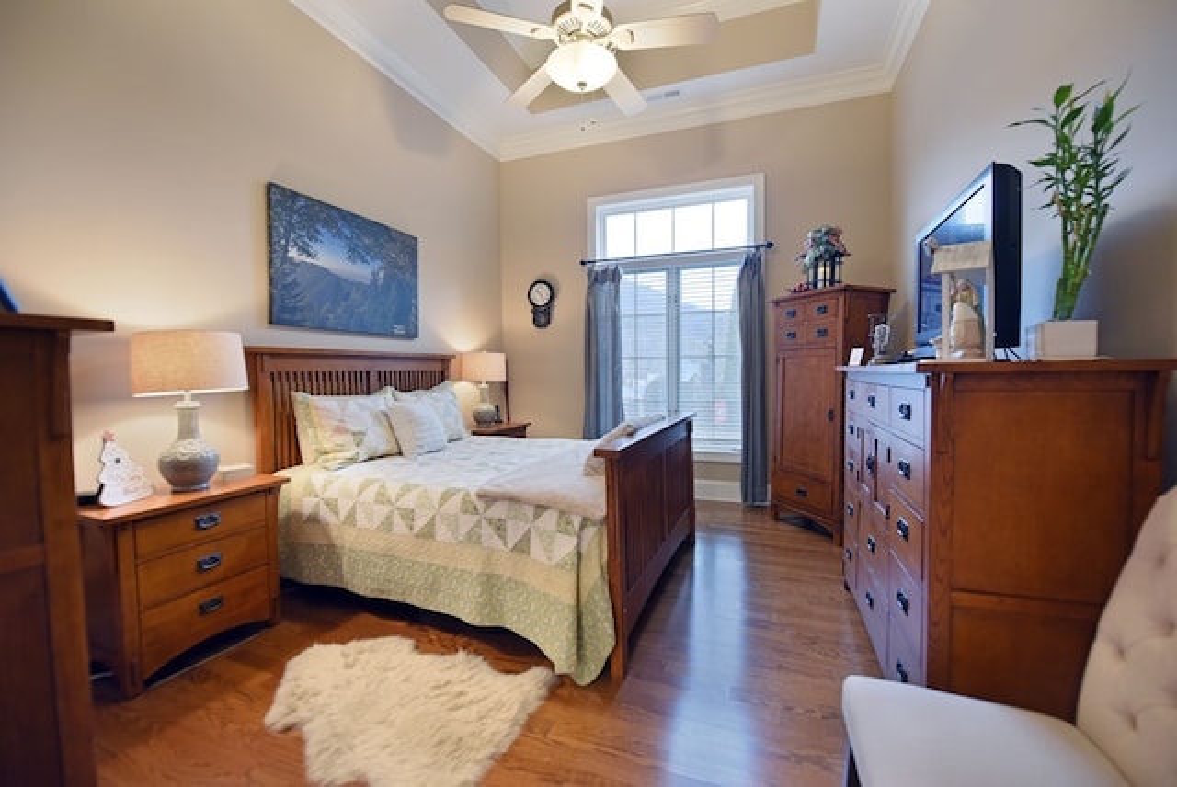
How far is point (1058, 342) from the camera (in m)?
1.162
